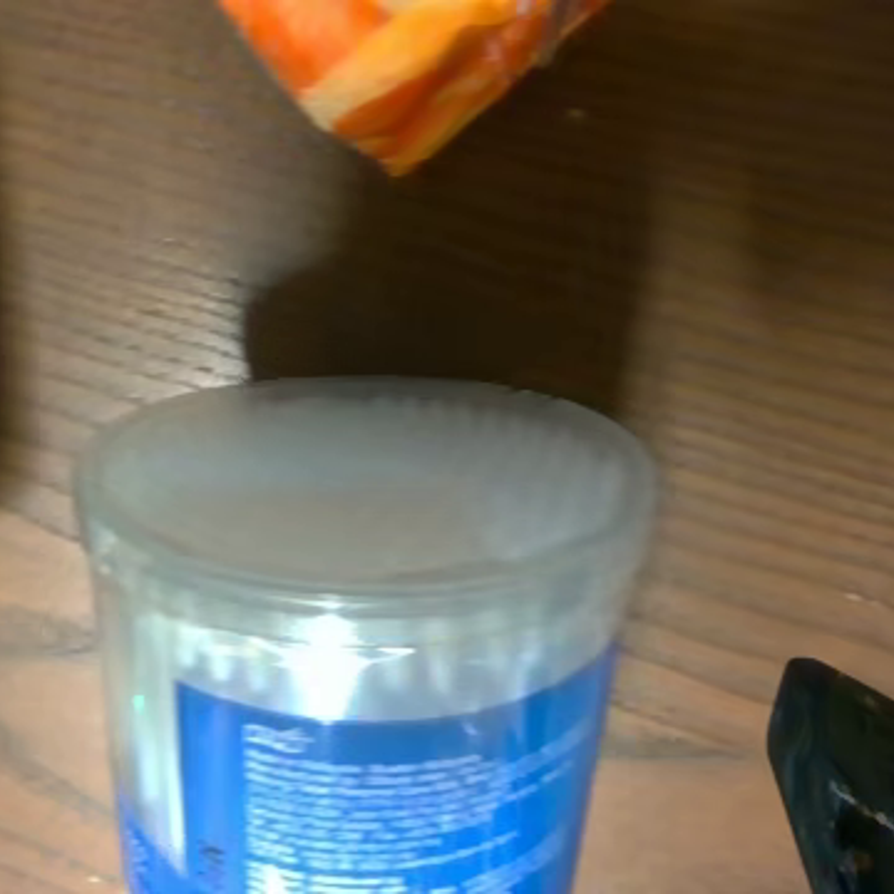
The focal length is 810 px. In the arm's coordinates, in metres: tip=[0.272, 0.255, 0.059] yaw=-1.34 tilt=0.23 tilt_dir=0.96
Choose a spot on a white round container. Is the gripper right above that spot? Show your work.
White round container: pixel (371, 758)
Going straight down, the gripper lands at: (348, 739)
Offset right in the picture ~ 0.003 m
Offset up in the picture ~ -0.002 m
Picture right, in the arm's axes = (cos(yaw), sin(yaw)) = (cos(-1.34), sin(-1.34)) = (0.229, -0.973)
Picture up, in the arm's axes = (-sin(yaw), cos(yaw)) = (0.973, 0.229)
Move = offset right * picture right + offset up * picture up = 0.003 * (0.229, -0.973) + (-0.002) * (0.973, 0.229) = (-0.001, -0.003) m
New position = tip + move = (0.272, 0.255) + (-0.001, -0.003) = (0.271, 0.252) m
Distance to move = sqrt((-0.001)**2 + (-0.003)**2) = 0.003 m
Lined up (within 0.02 m)? 0.003 < 0.02, so yes
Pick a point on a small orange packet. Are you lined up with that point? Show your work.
Small orange packet: pixel (393, 65)
Going straight down, the gripper lands at: (348, 739)
Offset right in the picture ~ 0.002 m
Offset up in the picture ~ 0.077 m
Picture right, in the arm's axes = (cos(yaw), sin(yaw)) = (cos(-1.34), sin(-1.34)) = (0.229, -0.973)
Picture up, in the arm's axes = (-sin(yaw), cos(yaw)) = (0.973, 0.229)
Move = offset right * picture right + offset up * picture up = 0.002 * (0.229, -0.973) + 0.077 * (0.973, 0.229) = (0.075, 0.016) m
New position = tip + move = (0.272, 0.255) + (0.075, 0.016) = (0.347, 0.271) m
Distance to move = sqrt(0.075**2 + 0.016**2) = 0.077 m
Lined up (within 0.02 m)? 0.077 >= 0.02, so no
